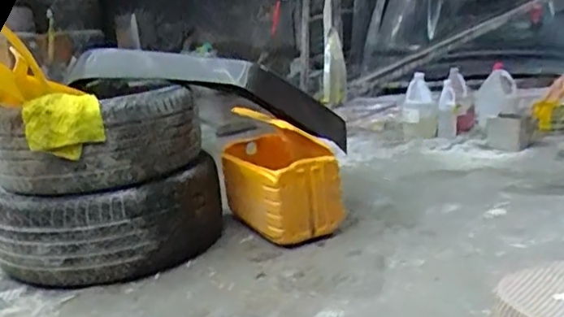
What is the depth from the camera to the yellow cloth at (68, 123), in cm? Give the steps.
Edges: (23, 125), (104, 125)
True size across the view ≈ 20.8 cm
Size in pixels = 104 - 23 = 81 px
Focal length ≈ 600 px
Depth = focal length · true size / size in pixels = 600 · 20.8 / 81 = 154.1 cm
